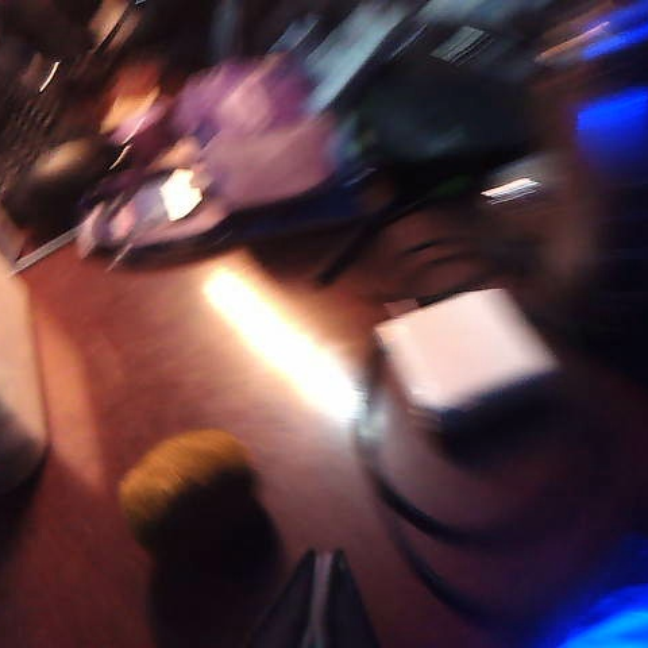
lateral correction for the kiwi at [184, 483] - Left.
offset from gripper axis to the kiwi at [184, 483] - Left 9.3 cm, down 15.0 cm.
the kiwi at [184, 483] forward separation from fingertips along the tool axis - 15.7 cm.
